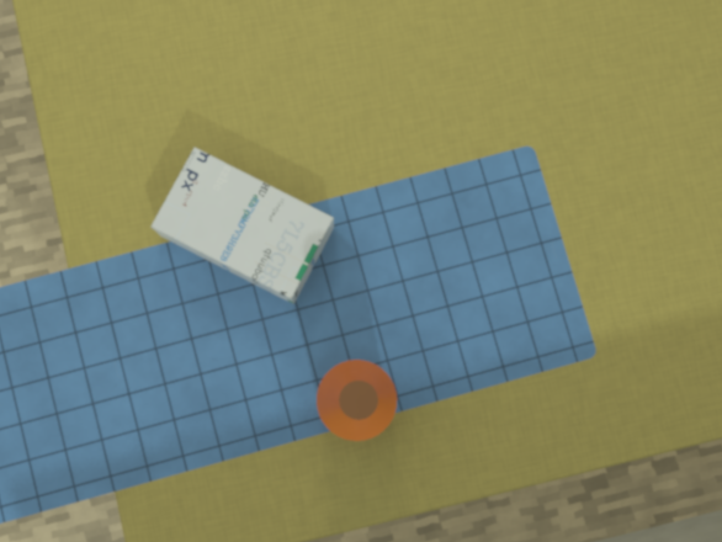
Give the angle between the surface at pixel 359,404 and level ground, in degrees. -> approximately 0°
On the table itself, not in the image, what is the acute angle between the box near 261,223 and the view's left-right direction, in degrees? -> approximately 27°
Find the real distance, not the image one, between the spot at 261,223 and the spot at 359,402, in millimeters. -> approximately 237 millimeters
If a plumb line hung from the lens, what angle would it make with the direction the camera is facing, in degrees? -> approximately 8°
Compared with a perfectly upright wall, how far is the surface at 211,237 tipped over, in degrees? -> approximately 90°
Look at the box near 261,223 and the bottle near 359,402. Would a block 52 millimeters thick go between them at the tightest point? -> yes
